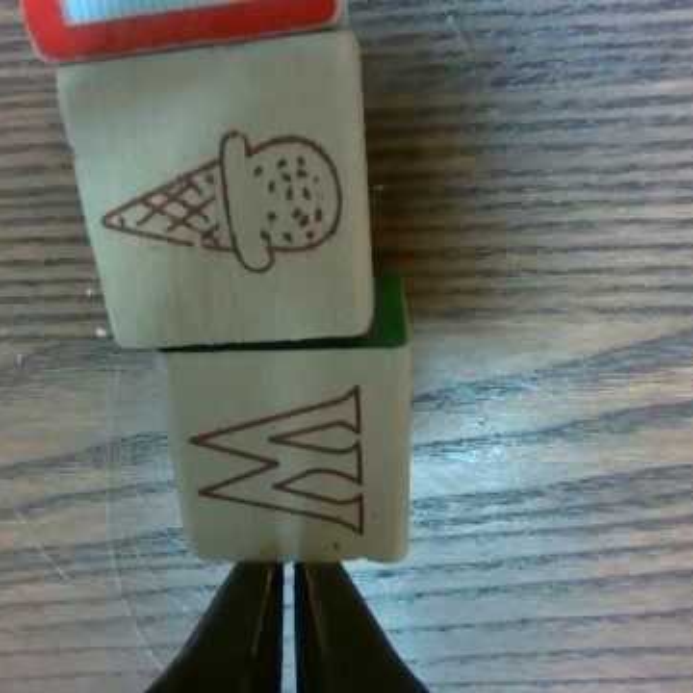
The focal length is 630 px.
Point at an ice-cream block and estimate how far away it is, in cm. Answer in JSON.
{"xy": [216, 131], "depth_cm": 6.1}
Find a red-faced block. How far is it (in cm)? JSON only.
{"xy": [83, 29], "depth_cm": 5.8}
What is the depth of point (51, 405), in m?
0.111
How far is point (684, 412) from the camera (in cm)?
10.0
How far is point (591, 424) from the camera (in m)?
0.102
